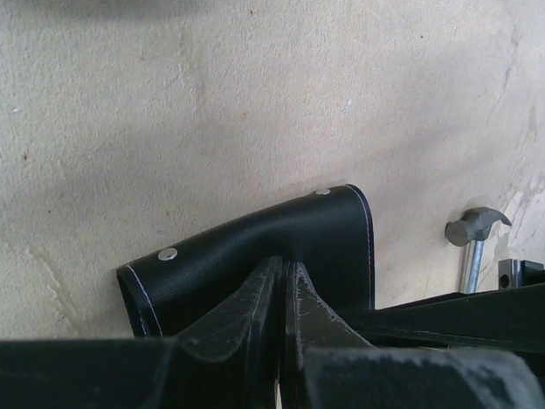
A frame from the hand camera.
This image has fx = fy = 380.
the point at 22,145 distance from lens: 0.109 m
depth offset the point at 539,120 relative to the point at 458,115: 0.068 m
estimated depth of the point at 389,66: 0.179 m
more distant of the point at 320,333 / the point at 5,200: the point at 5,200
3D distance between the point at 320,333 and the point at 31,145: 0.094 m
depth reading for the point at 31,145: 0.110 m
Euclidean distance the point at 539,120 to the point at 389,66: 0.196 m
